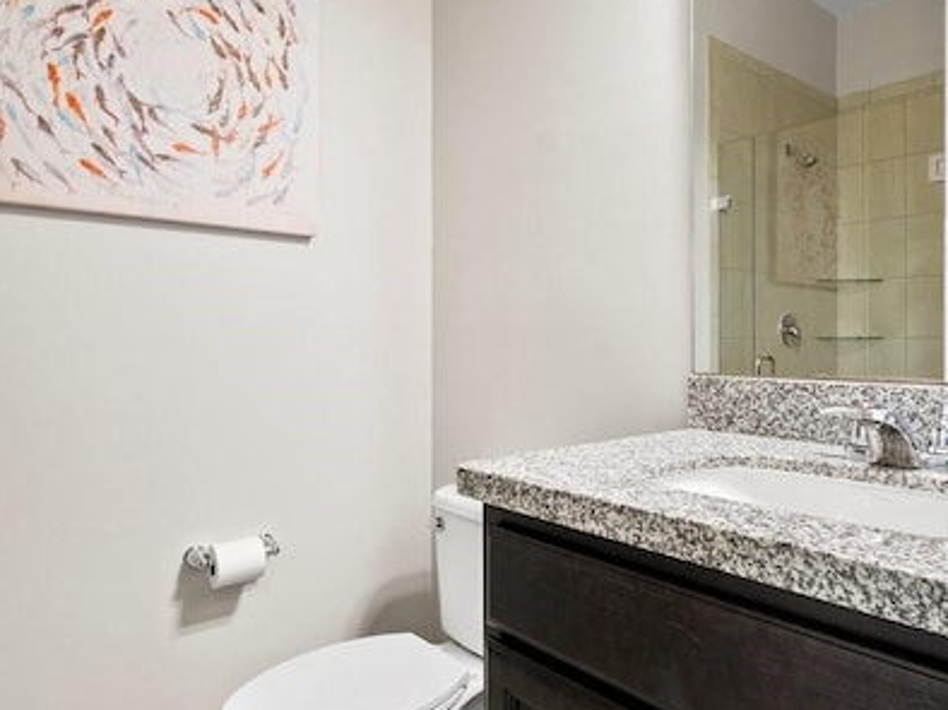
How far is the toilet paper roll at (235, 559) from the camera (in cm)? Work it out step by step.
Edges: (211, 561), (268, 561)
Physical span ~ 12.3 cm
Span in the image = 268 - 211 = 57 px
Focal length ~ 720 px
Distance = focal length * physical span / span in the image = 720 * 12.3 / 57 = 155.4 cm
